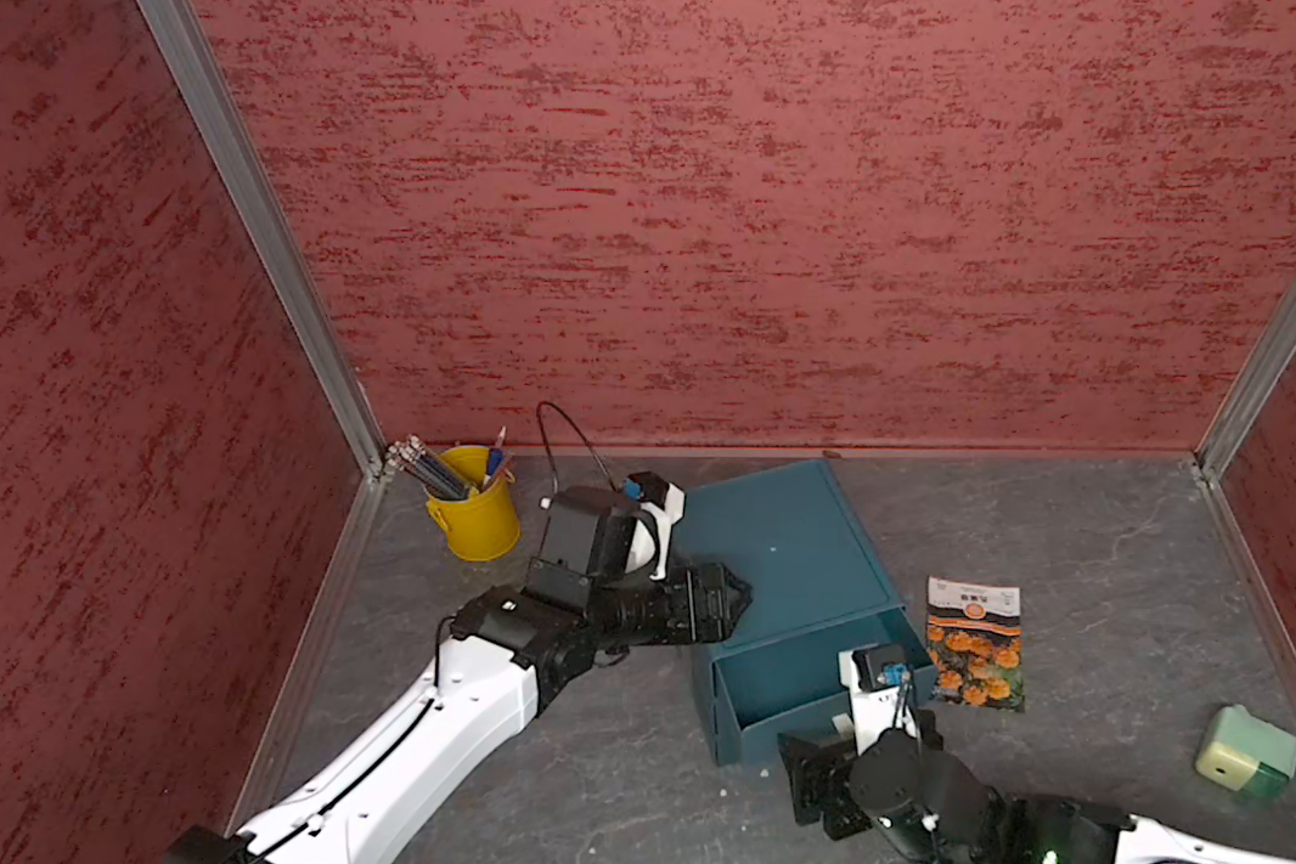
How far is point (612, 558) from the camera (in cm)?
64.8
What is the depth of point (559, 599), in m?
0.63
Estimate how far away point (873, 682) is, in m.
0.64
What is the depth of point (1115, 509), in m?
1.18
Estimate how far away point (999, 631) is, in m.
1.06
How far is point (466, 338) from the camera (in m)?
1.12
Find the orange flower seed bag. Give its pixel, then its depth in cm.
(974, 628), 105.7 cm
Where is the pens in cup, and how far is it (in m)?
(406, 455), 0.985 m
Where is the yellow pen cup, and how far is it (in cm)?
(475, 528), 105.4 cm
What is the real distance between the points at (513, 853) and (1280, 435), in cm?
105.6
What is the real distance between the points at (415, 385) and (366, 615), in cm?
32.3
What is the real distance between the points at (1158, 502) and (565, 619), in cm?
89.9
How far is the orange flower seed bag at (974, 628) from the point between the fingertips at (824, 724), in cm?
36.5
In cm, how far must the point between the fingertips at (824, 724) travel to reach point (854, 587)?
13.6
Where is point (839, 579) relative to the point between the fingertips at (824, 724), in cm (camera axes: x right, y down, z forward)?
1.9, -12.2, 6.4
